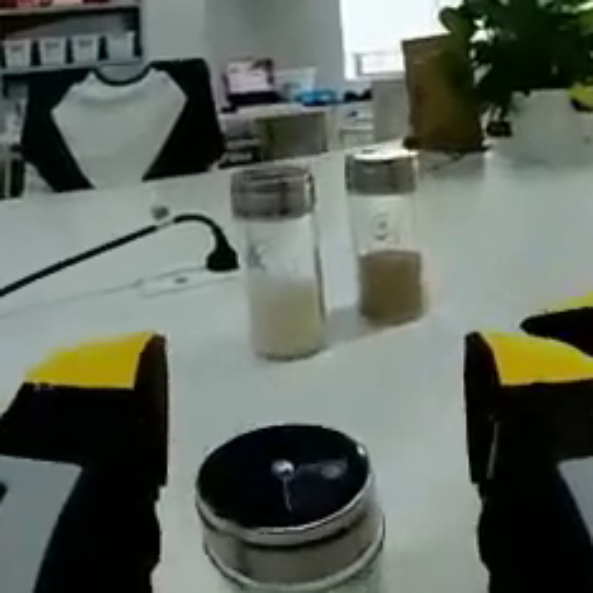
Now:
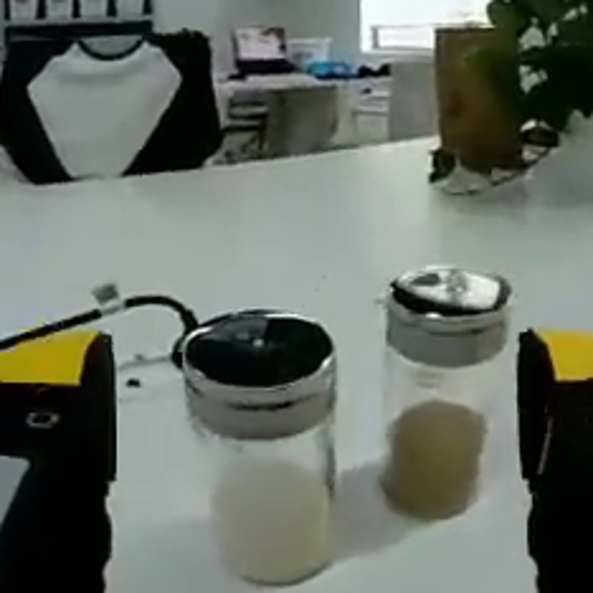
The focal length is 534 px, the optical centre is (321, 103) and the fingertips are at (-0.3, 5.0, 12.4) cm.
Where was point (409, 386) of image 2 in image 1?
[369, 236]
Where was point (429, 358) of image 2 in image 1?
[377, 190]
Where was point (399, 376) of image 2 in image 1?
[360, 225]
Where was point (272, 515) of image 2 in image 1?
[281, 304]
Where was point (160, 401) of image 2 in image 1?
[201, 288]
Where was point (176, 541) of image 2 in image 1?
[214, 351]
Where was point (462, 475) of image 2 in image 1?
[412, 289]
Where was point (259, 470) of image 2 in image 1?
[273, 280]
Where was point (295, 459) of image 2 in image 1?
[296, 272]
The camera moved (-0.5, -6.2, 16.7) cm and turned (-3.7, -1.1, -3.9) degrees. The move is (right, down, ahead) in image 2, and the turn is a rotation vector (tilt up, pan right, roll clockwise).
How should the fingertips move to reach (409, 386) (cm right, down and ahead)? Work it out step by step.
Same point in image 1: (369, 236)
Lens distortion: too large to triangulate
Depth: about 19.7 cm
Right of the camera: about 3.6 cm
Down from the camera: about 11.7 cm
From the fingertips = (right, down, depth) - fingertips = (3.6, 11.7, 19.7) - (-0.3, 5.0, 12.4) = (3.9, 6.7, 7.3) cm
Would closing now pinch that exact spot? no
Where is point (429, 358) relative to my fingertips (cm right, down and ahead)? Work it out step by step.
Same point in image 1: (377, 190)
Lens distortion: too large to triangulate
Depth: about 19.1 cm
Right of the camera: about 4.3 cm
Down from the camera: about 10.1 cm
From the fingertips = (right, down, depth) - fingertips = (4.3, 10.1, 19.1) - (-0.3, 5.0, 12.4) = (4.6, 5.1, 6.7) cm
Would closing now pinch that exact spot? no
